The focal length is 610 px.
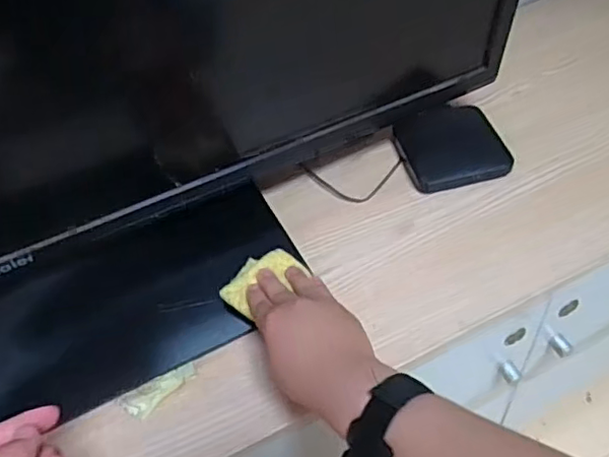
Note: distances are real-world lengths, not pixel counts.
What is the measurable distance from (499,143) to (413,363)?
28.9 centimetres

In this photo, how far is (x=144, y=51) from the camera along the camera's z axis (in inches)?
27.19

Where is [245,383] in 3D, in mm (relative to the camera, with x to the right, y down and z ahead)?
(-53, 138, 543)

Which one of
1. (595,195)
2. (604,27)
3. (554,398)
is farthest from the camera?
(554,398)

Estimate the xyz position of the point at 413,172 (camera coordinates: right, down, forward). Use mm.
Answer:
(124, -64, 693)

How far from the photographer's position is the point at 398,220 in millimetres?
657

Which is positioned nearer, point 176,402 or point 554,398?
point 176,402

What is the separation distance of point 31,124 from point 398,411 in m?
0.533

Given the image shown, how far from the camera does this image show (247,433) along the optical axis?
52.1 centimetres

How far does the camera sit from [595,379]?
3.272ft

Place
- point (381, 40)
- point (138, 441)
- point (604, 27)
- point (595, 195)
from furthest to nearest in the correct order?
1. point (604, 27)
2. point (381, 40)
3. point (595, 195)
4. point (138, 441)

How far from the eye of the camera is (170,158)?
706mm

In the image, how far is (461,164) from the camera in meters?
0.682

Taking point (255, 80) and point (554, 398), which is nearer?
point (255, 80)

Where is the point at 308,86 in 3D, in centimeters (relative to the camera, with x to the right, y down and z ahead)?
(0.4, -17.9, 76.6)

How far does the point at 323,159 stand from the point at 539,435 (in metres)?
0.632

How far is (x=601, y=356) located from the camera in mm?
1000

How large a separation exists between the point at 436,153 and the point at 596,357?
1.744 feet

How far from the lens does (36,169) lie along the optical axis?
2.265 ft

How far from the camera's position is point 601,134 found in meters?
0.728

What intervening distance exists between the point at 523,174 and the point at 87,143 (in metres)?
0.495

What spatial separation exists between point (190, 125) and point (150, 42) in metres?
0.102

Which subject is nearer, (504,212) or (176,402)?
(176,402)
